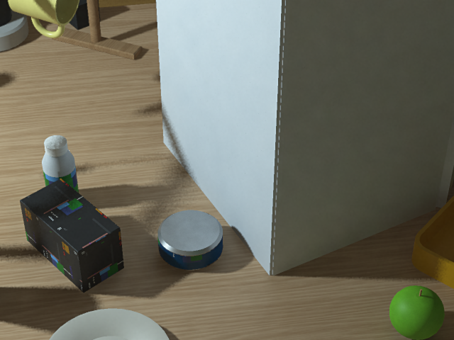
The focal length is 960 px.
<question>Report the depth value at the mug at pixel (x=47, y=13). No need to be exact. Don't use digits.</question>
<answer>One hundred thirty-five centimetres.</answer>
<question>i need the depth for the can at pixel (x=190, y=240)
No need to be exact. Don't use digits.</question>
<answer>One hundred twenty-three centimetres.</answer>
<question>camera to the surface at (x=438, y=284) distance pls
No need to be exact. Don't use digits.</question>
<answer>One hundred twenty-two centimetres.</answer>
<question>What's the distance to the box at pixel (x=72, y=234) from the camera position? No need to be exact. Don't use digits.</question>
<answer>One hundred eighteen centimetres.</answer>
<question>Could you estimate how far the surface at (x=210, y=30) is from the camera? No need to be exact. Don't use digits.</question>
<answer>One hundred fifteen centimetres.</answer>
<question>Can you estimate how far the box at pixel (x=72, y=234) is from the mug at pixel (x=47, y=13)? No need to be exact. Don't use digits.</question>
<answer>Thirty-five centimetres.</answer>
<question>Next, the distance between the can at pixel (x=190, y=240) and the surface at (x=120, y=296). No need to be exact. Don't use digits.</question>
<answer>Eleven centimetres.</answer>
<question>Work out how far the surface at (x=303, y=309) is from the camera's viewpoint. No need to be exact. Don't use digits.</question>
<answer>One hundred nineteen centimetres.</answer>
